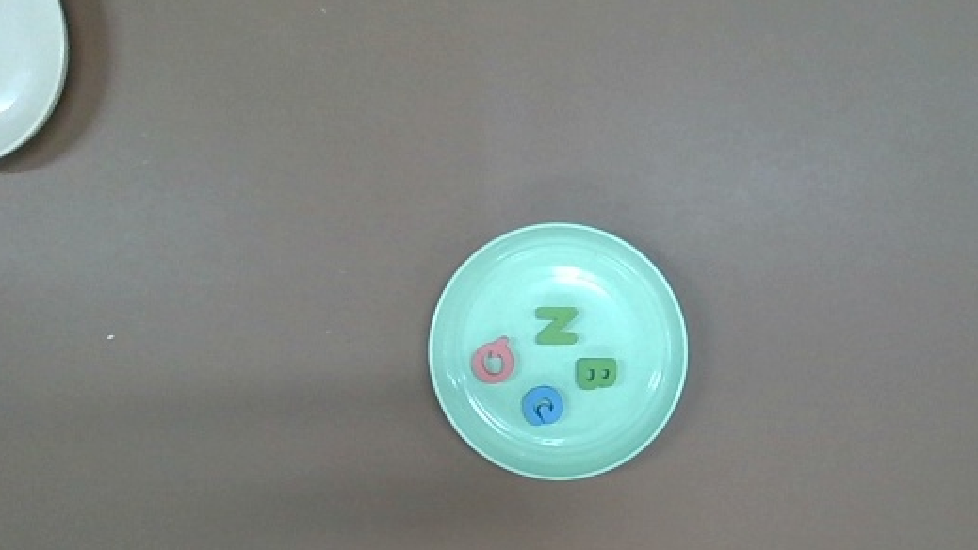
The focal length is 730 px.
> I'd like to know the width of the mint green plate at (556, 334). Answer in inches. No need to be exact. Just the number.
8
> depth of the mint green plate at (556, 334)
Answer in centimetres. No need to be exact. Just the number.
58
